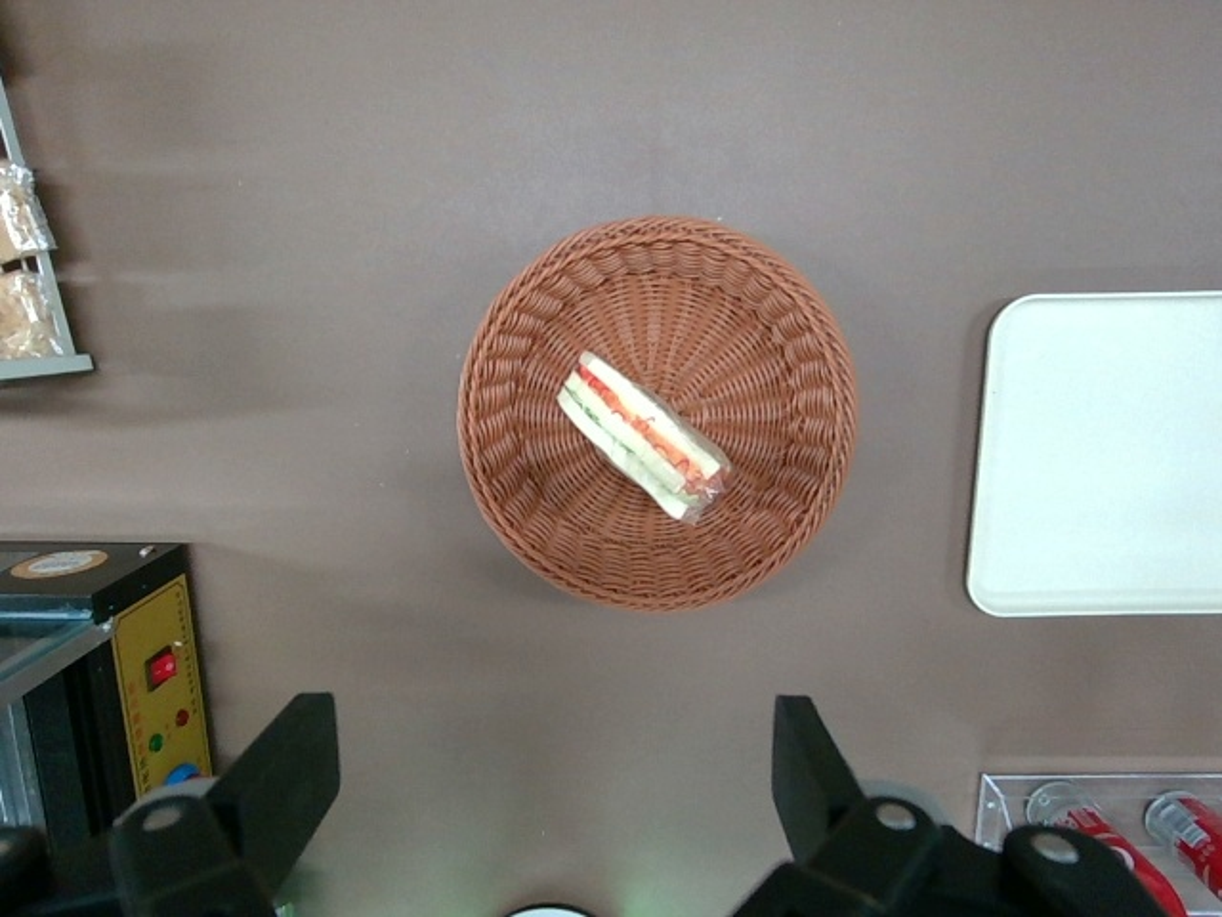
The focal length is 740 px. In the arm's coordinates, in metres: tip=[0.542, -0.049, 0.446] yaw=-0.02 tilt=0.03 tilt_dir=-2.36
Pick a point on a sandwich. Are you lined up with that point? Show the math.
Sandwich: pixel (646, 438)
Spot straight below the gripper: (608, 445)
Offset right in the image: about 0.026 m
Offset up in the image: about 0.007 m
Image right, in the arm's axes = (cos(yaw), sin(yaw)) = (cos(-0.02), sin(-0.02)) = (1.000, -0.020)
Image up, in the arm's axes = (-sin(yaw), cos(yaw)) = (0.020, 1.000)
Move = offset right * image right + offset up * image up = 0.026 * (1.000, -0.020) + 0.007 * (0.020, 1.000) = (0.026, 0.006) m
Target = tip + move = (0.542, -0.049) + (0.026, 0.006) = (0.568, -0.043) m
Length of the move = sqrt(0.026^2 + 0.006^2) = 0.027 m
Lined up (within 0.02 m)? 0.027 >= 0.02, so no
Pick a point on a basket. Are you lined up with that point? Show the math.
Basket: pixel (554, 526)
Spot straight below the gripper: (608, 445)
Offset right in the image: about -0.045 m
Offset up in the image: about -0.076 m
Image right, in the arm's axes = (cos(yaw), sin(yaw)) = (cos(-0.02), sin(-0.02)) = (1.000, -0.020)
Image up, in the arm's axes = (-sin(yaw), cos(yaw)) = (0.020, 1.000)
Move = offset right * image right + offset up * image up = -0.045 * (1.000, -0.020) + (-0.076) * (0.020, 1.000) = (-0.047, -0.075) m
Target = tip + move = (0.542, -0.049) + (-0.047, -0.075) = (0.495, -0.124) m
Length of the move = sqrt((-0.047)^2 + (-0.075)^2) = 0.089 m
Lined up (within 0.02 m)? 0.089 >= 0.02, so no
